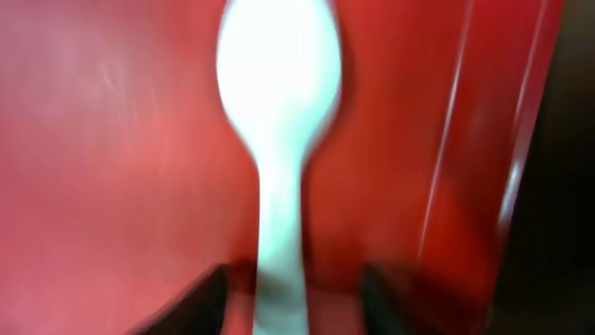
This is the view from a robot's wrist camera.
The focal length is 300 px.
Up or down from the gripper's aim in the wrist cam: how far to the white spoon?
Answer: In the gripper's frame, the white spoon's up/down displacement from the approach line is 0.066 metres up.
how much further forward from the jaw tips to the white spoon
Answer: To be level with the white spoon, the gripper must still advance 0.024 metres.
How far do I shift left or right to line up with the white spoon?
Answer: Measured left/right from the fingertips, the white spoon sits 0.005 metres to the left.
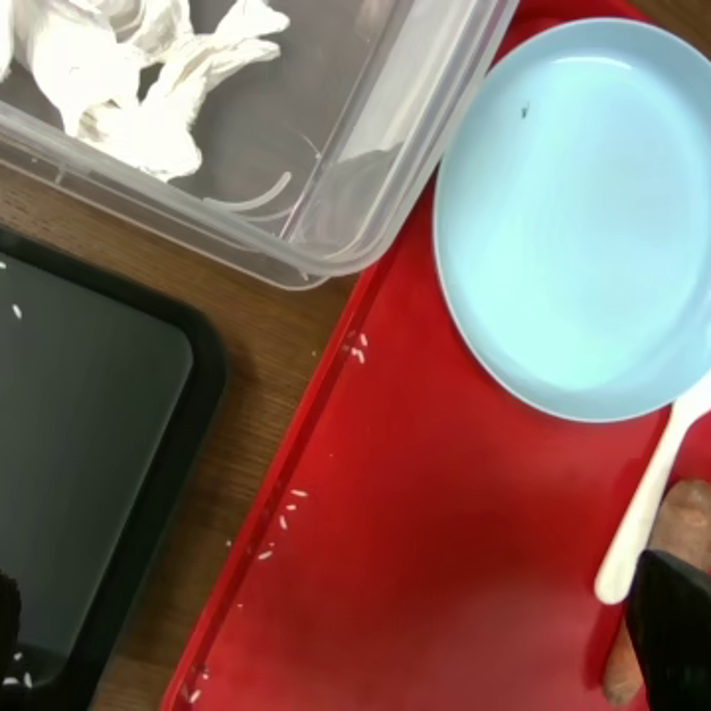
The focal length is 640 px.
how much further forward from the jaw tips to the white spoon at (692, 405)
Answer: To be level with the white spoon, the gripper must still advance 0.223 metres.
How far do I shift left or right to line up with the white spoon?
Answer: Measured left/right from the fingertips, the white spoon sits 0.197 metres to the right.
